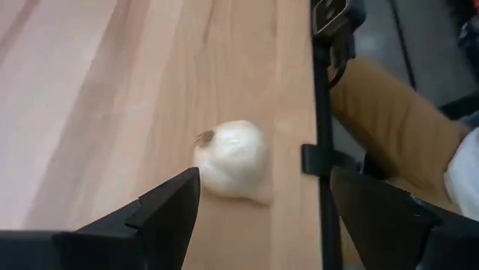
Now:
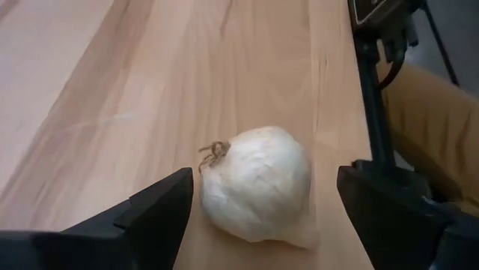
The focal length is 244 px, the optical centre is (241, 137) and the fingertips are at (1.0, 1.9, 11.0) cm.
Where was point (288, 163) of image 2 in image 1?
[253, 146]
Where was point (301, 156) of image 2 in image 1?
[263, 141]
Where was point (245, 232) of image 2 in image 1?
[224, 190]
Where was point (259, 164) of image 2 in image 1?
[234, 146]
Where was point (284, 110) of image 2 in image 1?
[253, 104]
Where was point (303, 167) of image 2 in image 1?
[262, 148]
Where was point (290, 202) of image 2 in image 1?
[253, 171]
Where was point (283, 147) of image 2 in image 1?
[250, 135]
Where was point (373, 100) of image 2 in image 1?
[323, 97]
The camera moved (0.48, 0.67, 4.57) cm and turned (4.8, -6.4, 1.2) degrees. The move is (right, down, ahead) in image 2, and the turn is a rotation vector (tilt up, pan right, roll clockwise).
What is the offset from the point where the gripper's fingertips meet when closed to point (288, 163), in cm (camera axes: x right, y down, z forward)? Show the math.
Match in image 1: (253, 146)
Lens distortion: small
Without the rotation = (253, 146) rotated by (-4.8, 6.4, -1.2) degrees = (281, 166)
Shift in x = 281 - 288 = -7 px, too small to triangulate
Estimated depth ~ 9.2 cm
Right of the camera = (x - centre x) * depth / focal length = (288 - 241) * 9.2 / 244 = 1.8 cm
Down from the camera = (y - centre y) * depth / focal length = (163 - 137) * 9.2 / 244 = 1.0 cm
Offset = (right, down, depth) - fingertips = (1.8, 1.0, 9.2) - (1.0, 1.9, 11.0) = (0.8, -0.9, -1.8) cm
Between the fingers? maybe
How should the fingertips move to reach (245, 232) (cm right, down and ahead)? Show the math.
Match in image 1: (224, 190)
Lens distortion: small
Without the rotation = (224, 190) rotated by (-4.8, 6.4, -1.2) degrees = (253, 212)
Shift in y = 212 - 232 = -20 px
Pixels from centre = 212 - 137 = 75 px
Depth = (focal length * move down - pixels from centre * move ahead) / shift = (244 * 0.67 - 75 * 4.57) / (-20) = (163.48 - 342.75) / (-20) = -179.27 / (-20) = 9.0 cm
Right of the camera = (x - centre x) * depth / focal length = (245 - 241) * 9.0 / 244 = 0.1 cm
Down from the camera = (y - centre y) * depth / focal length = (232 - 137) * 9.0 / 244 = 3.5 cm
Offset = (right, down, depth) - fingertips = (0.1, 3.5, 9.0) - (1.0, 1.9, 11.0) = (-0.9, 1.6, -2.0) cm
Between the fingers? yes
